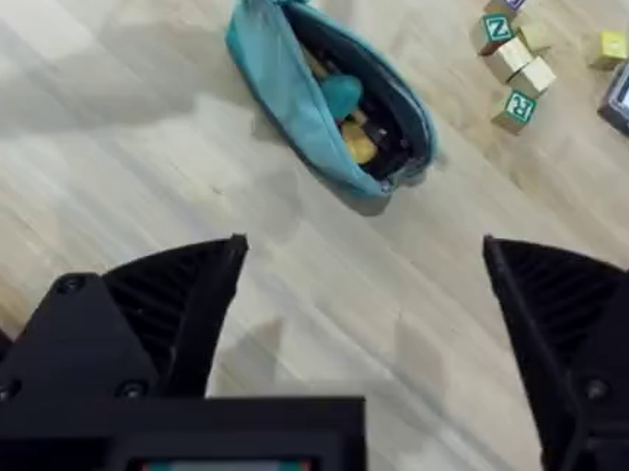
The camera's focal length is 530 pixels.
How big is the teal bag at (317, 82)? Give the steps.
Real size ≈ 22.8 cm
Opposite edges: (238, 3), (415, 180)
Size in pixels = sqrt((415 - 238)^2 + (180 - 3)^2) = 250 px
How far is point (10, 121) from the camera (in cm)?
46.3
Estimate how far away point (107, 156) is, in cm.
47.3
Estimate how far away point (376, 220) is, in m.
0.509
